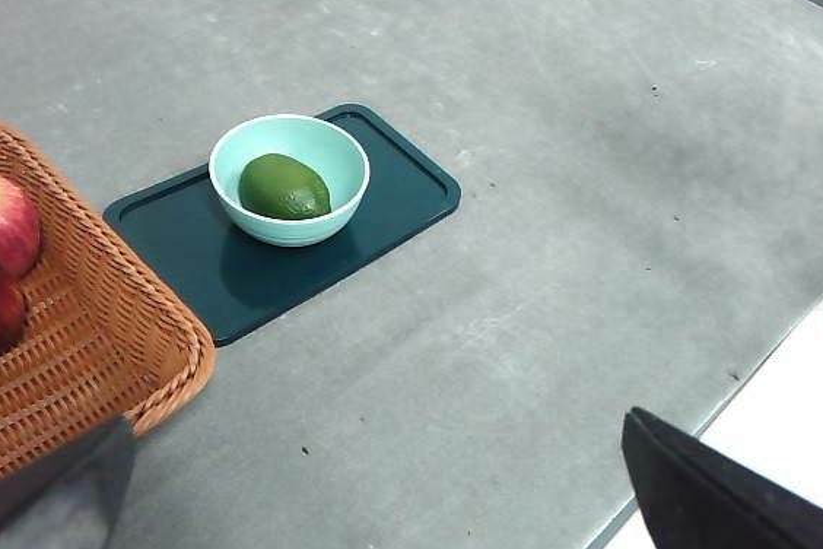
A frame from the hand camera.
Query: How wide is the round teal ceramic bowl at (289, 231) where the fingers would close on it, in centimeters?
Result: My estimate is 11.8 centimeters.
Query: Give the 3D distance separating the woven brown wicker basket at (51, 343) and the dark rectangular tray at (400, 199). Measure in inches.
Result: Roughly 11.4 inches.
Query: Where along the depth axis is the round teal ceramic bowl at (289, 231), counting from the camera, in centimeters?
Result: Close to 48.2 centimeters.
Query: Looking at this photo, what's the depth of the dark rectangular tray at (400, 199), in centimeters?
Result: I'd estimate 56.8 centimeters.
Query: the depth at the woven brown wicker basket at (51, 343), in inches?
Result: 17.3 inches, roughly.
